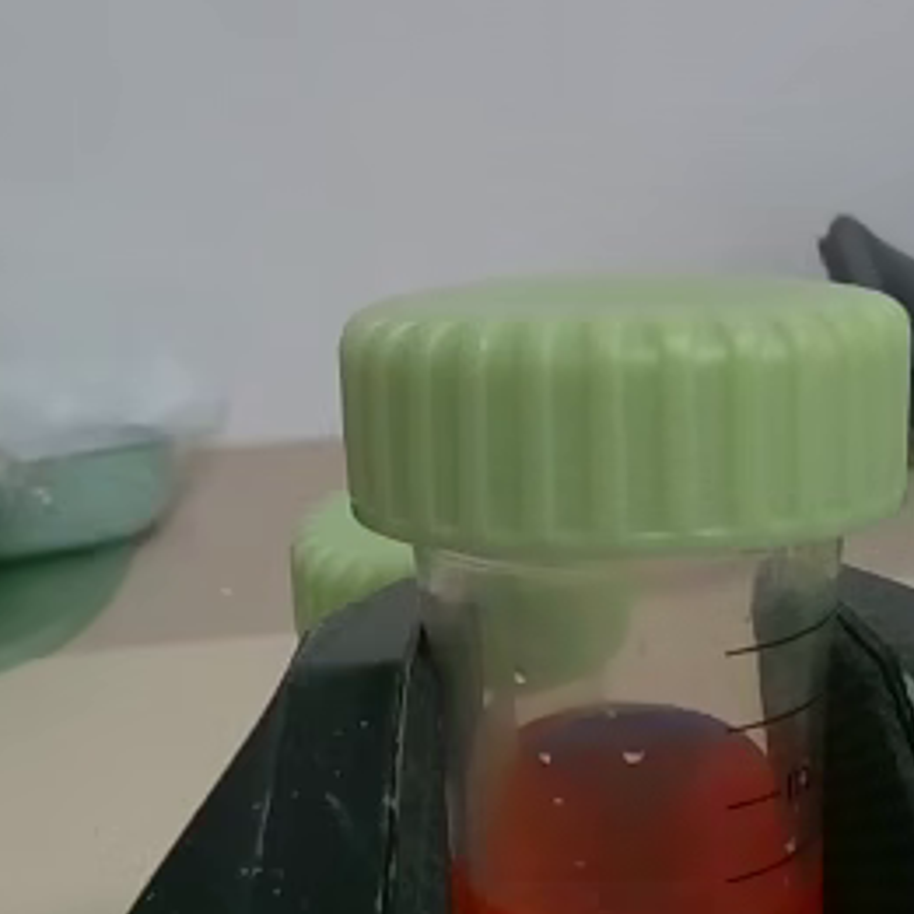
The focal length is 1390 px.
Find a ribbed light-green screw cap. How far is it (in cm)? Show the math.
Pixel: (530, 418)
Endpoints: (346, 425), (906, 409)
Size in pixels = sqrt((906 - 346)**2 + (425 - 409)**2) = 560 px
True size ~ 3.1 cm
Distance = focal length * true size / size in pixels = 1390 * 3.1 / 560 = 7.7 cm
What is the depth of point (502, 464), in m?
0.072
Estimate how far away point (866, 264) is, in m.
0.512
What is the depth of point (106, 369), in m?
0.548
